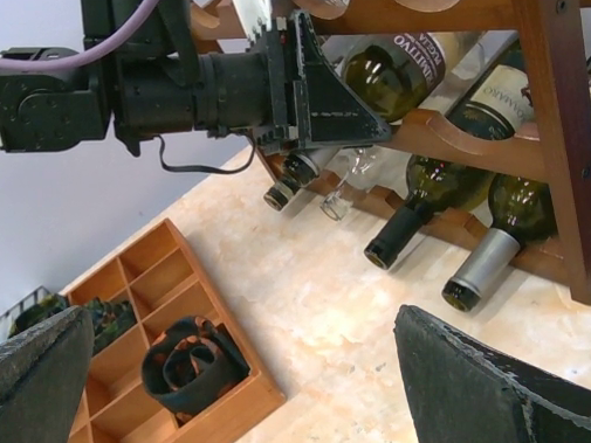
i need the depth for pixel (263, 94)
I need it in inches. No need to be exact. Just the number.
15

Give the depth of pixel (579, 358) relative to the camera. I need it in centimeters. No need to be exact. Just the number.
37

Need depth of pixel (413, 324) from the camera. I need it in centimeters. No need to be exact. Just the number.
14

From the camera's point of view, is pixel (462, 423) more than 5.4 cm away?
yep

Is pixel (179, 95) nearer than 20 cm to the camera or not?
nope

